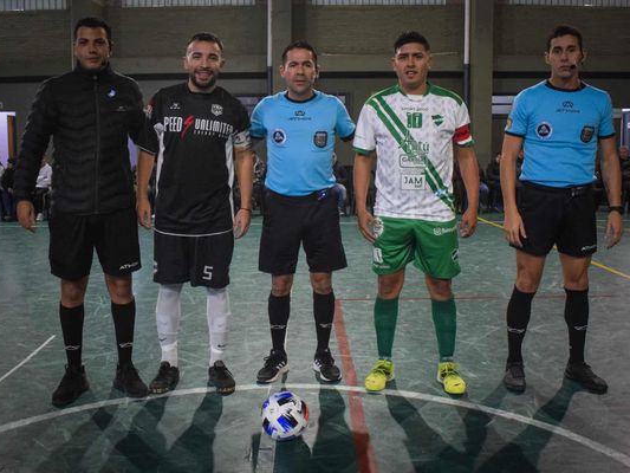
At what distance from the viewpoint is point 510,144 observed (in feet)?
12.3

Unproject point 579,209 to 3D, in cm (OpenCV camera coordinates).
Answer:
(142, -14, 366)

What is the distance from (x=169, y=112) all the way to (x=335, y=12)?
14972mm

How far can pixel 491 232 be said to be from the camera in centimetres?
1118

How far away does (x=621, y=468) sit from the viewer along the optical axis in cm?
278

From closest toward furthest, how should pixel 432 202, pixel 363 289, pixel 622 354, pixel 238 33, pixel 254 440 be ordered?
pixel 254 440 < pixel 432 202 < pixel 622 354 < pixel 363 289 < pixel 238 33

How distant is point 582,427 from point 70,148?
9.45ft

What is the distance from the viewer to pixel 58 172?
3584mm

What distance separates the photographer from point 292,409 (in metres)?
3.12

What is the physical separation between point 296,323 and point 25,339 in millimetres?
1938

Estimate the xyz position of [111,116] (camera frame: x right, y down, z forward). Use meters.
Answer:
(-1.06, -0.62, 3.58)

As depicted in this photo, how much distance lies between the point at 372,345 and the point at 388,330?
31.1 inches

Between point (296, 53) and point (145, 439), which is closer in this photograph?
point (145, 439)

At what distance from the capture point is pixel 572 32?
3.60 m

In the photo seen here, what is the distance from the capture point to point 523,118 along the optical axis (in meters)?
3.70

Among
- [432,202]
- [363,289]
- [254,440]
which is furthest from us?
[363,289]

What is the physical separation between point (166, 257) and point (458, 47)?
15.4 meters

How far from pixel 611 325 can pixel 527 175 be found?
2.01 meters

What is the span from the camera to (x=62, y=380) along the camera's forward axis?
12.4ft

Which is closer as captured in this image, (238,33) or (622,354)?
(622,354)

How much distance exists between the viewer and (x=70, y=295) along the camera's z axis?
369 centimetres

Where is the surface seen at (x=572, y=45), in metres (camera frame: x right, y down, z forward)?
(1.34, -0.99, 3.55)
